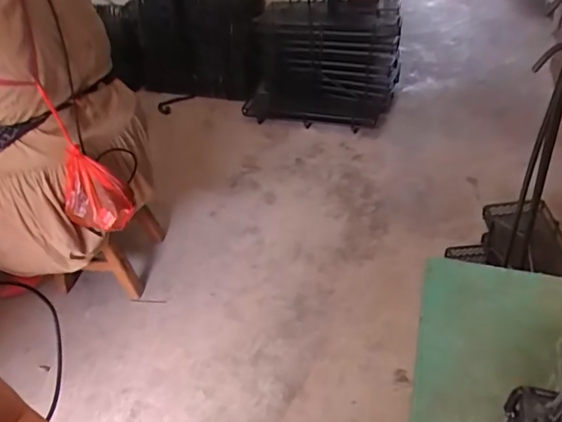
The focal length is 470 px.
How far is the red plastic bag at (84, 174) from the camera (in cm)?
111.3
